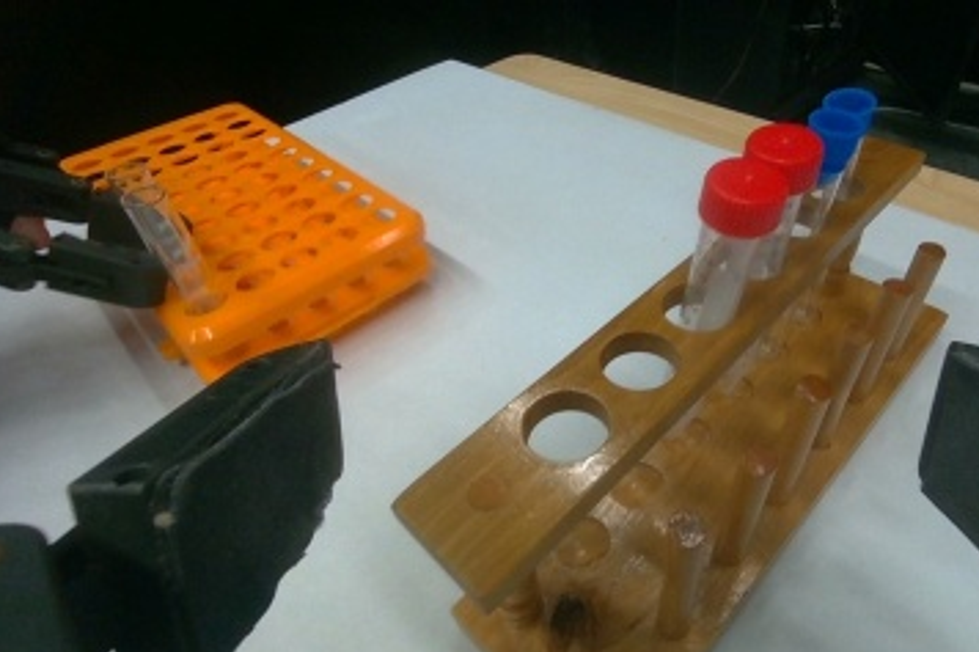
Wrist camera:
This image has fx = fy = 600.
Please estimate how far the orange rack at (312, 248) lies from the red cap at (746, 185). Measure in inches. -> They're about 8.7 inches apart.
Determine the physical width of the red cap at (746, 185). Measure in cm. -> roughly 1.9 centimeters
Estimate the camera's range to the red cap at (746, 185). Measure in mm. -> It's about 146 millimeters away.
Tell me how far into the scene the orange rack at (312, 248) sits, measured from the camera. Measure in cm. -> It's roughly 29.0 centimeters from the lens.
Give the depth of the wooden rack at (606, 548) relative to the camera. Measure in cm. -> I'd estimate 20.4 centimeters.
